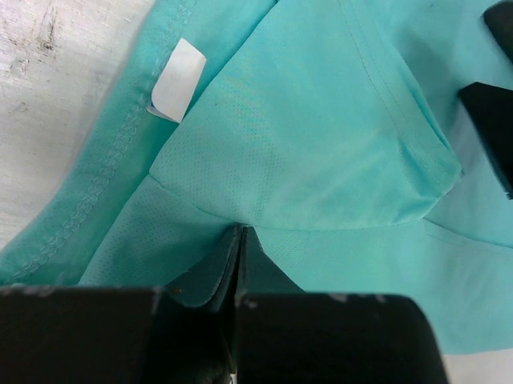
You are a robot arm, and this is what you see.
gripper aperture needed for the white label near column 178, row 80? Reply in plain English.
Something like 0.6 inches.
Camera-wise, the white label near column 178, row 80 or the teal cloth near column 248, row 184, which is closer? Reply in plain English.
Looks like the white label.
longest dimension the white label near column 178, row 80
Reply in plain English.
1.2 inches or so.
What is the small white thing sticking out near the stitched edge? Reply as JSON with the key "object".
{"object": "label"}
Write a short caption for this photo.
A robot gripper reaches down to a piece of teal fabric lying on a pale surface.
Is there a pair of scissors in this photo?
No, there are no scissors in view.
